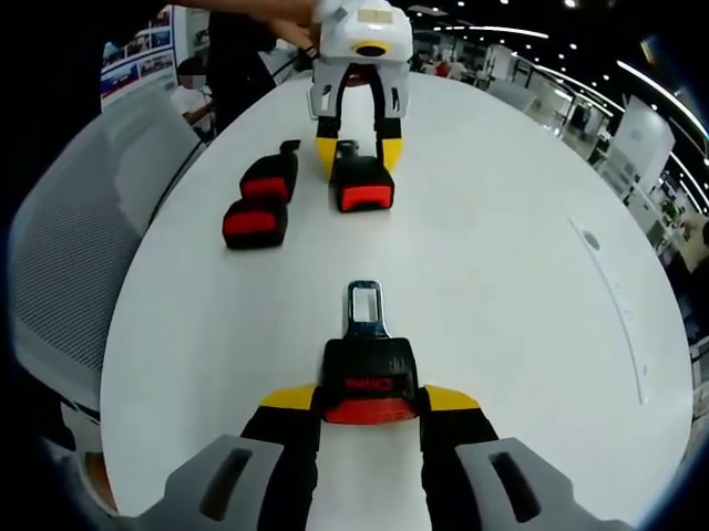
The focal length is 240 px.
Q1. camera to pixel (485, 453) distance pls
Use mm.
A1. 48 mm.

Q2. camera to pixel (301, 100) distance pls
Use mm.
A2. 464 mm.

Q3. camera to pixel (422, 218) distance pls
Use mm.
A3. 212 mm.

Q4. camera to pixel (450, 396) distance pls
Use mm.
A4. 87 mm.

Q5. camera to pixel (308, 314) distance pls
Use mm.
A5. 152 mm.

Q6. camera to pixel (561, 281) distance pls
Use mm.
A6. 182 mm.

